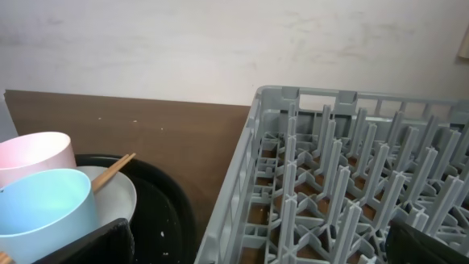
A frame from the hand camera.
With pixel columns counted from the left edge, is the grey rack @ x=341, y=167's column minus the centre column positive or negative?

positive

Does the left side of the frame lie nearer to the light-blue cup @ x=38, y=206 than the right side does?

yes

